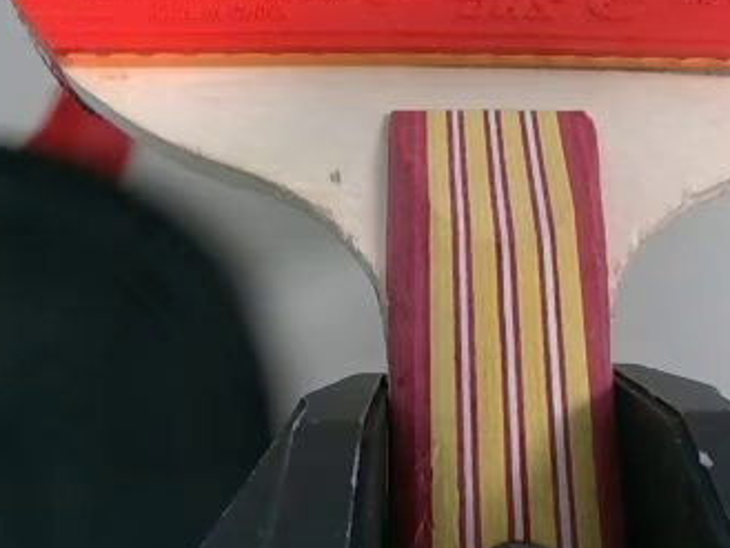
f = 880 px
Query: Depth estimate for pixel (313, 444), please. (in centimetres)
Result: That's 7.5 cm.
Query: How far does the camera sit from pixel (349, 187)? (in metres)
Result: About 0.106 m from the camera.
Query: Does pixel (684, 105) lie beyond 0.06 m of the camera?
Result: yes
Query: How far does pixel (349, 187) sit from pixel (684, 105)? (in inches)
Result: approx 1.8 in
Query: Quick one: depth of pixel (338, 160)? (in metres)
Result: The camera is 0.108 m from pixel (338, 160).
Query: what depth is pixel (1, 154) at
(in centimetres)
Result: That's 22.4 cm.
